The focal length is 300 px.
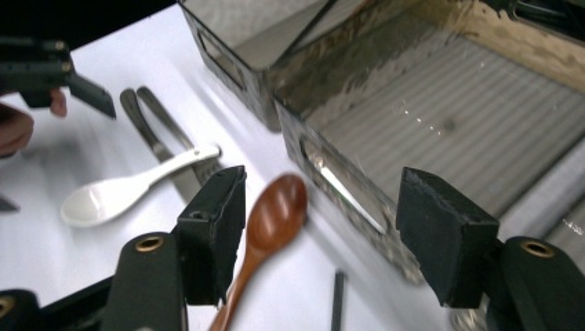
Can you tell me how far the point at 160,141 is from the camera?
29.8 cm

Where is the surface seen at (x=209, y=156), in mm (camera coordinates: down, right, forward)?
(-8, -75, 271)

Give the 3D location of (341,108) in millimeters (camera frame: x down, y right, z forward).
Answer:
(-54, 46, 282)

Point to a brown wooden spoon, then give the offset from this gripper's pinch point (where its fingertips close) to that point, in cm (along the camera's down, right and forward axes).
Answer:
[272,214], offset (3.0, -2.3, 11.0)

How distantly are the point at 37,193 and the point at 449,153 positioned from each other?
14.77 inches

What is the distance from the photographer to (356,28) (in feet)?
0.823

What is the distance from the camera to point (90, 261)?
238 millimetres

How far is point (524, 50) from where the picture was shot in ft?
0.951

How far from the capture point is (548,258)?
0.062m

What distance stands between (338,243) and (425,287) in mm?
63

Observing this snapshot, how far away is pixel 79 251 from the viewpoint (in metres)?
0.244

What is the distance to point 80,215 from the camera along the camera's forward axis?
0.242 meters

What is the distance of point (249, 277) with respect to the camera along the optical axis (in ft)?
0.667

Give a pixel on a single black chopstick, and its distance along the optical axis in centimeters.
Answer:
(338,299), 19.6 centimeters

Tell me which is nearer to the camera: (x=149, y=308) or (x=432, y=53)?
(x=149, y=308)

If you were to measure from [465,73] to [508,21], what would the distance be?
0.213 feet

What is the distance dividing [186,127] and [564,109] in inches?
13.56

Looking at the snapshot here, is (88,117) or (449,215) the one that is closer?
(449,215)

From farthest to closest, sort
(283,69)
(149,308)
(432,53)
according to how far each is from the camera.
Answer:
(432,53)
(283,69)
(149,308)
